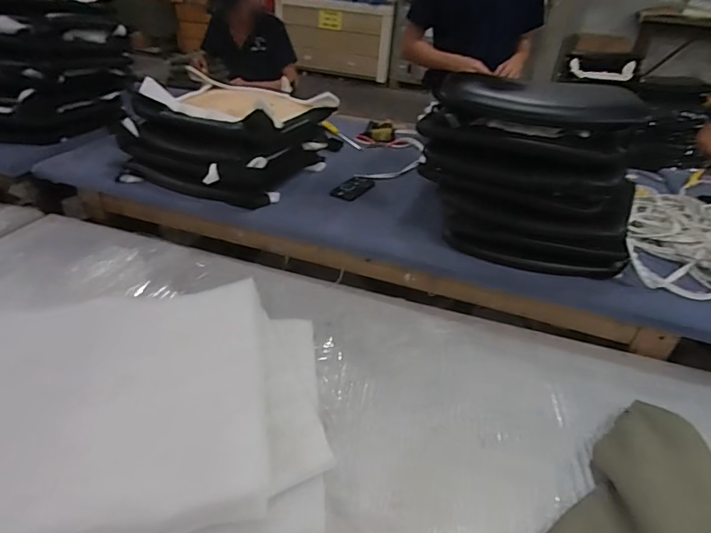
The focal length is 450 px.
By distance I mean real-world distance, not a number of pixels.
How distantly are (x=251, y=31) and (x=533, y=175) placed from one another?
1688mm

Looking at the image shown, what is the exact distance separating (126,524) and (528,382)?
0.790 metres

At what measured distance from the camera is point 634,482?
0.707m

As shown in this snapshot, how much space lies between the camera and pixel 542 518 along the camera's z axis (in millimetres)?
740

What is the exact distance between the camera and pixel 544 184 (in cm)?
96.4

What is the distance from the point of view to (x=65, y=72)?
57.95 inches

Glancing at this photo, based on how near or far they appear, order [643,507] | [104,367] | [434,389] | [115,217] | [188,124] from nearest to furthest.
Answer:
[643,507], [104,367], [434,389], [188,124], [115,217]

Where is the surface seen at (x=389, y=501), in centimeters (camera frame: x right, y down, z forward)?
(5.8, 39.2, 74.9)

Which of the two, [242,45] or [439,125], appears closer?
[439,125]

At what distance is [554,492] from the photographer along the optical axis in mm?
779

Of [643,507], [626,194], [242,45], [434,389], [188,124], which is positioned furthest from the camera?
[242,45]

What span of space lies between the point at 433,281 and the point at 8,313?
3.149ft

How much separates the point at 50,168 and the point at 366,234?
1037 millimetres

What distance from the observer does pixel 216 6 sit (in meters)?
2.157

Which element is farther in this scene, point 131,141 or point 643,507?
point 131,141

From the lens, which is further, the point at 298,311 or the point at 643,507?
the point at 298,311

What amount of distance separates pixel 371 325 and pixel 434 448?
1.143 feet

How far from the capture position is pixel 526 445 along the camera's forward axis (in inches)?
33.23

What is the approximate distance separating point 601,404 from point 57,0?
1.875m

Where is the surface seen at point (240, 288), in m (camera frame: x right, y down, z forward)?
(-0.254, 0.050, 0.993)

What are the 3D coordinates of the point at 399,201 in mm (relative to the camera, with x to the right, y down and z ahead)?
(132, -193, 1332)

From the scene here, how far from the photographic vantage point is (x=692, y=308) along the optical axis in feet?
3.381

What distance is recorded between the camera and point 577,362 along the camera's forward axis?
3.403ft
